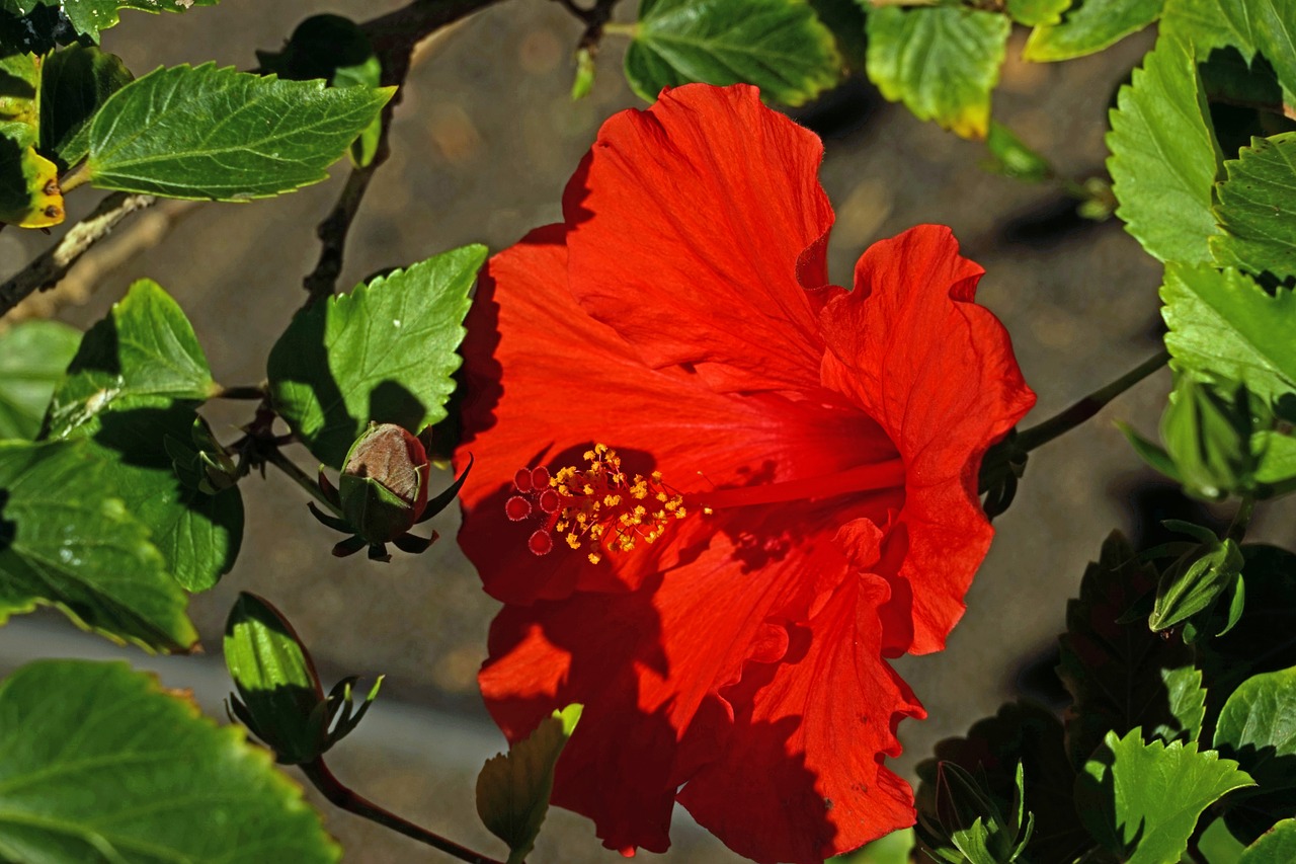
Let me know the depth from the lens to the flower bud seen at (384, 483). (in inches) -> roughly 13.2 inches
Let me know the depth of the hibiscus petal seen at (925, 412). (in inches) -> roughly 13.7 inches
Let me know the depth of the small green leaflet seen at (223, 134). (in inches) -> roughly 14.0 inches
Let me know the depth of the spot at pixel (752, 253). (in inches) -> roughly 14.7 inches
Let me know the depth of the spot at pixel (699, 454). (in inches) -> roughly 16.2 inches
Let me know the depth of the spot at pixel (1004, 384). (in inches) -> roughly 12.8 inches
